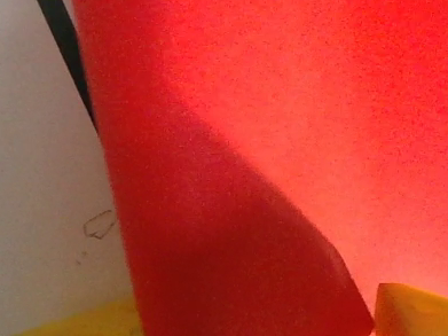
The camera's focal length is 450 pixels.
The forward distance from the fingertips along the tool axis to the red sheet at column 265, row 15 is 2.2 cm.
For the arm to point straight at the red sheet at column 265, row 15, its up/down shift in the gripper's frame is 5.4 cm up.
